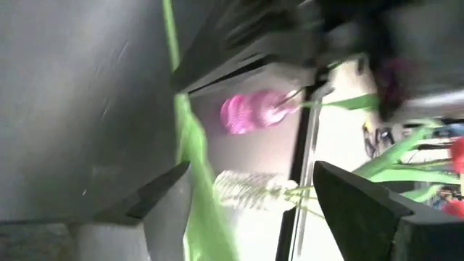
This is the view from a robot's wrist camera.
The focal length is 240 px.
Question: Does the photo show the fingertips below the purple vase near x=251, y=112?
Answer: Yes.

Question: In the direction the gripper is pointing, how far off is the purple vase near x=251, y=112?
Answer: About 0.251 m, forward only.

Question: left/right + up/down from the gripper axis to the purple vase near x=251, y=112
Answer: It's 0.012 m right and 0.045 m down.

